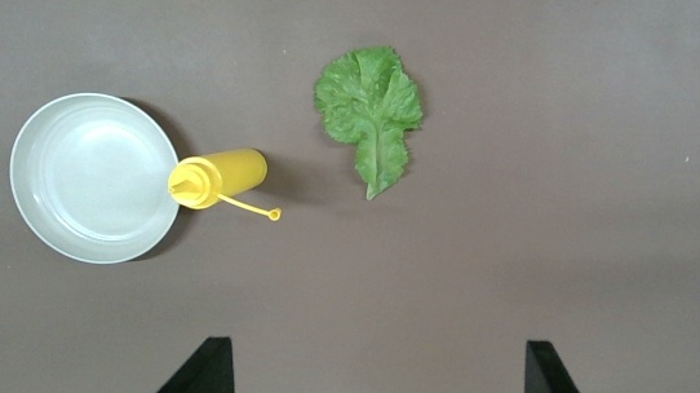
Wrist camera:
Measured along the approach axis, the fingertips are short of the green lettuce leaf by 16 inches.
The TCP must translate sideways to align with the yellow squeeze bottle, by 7 inches to the left.
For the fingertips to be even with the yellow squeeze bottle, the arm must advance 11 inches.
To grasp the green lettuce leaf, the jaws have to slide left.
